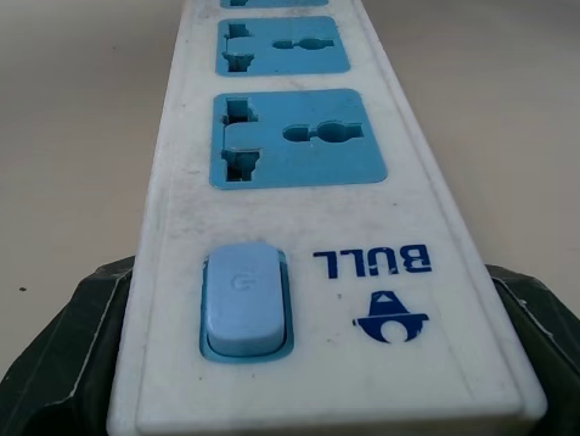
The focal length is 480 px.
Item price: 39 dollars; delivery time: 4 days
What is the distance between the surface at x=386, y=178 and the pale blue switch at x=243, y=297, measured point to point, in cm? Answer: 4 centimeters.
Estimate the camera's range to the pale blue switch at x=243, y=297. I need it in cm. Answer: 7 centimeters.
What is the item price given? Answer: 39 dollars
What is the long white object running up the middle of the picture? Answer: A power strip
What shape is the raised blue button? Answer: A rounded rectangle
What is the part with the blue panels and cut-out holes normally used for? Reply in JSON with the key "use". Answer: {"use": "plugging in electrical devices to give them power"}
